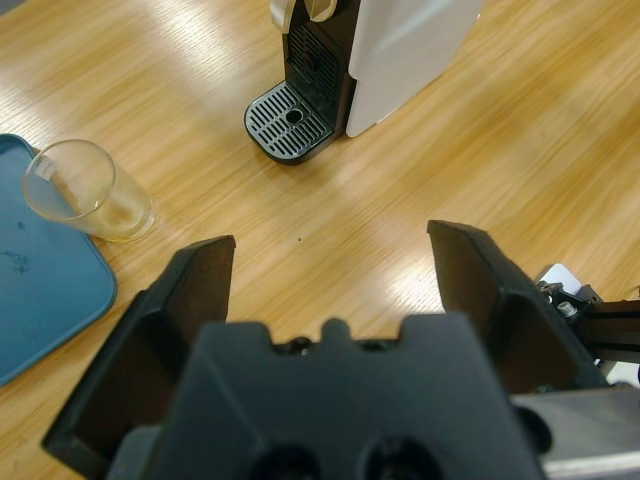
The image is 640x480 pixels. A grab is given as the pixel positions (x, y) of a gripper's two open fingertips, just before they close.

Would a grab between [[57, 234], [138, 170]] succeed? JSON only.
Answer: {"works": true}

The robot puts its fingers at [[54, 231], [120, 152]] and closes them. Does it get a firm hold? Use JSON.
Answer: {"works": true}

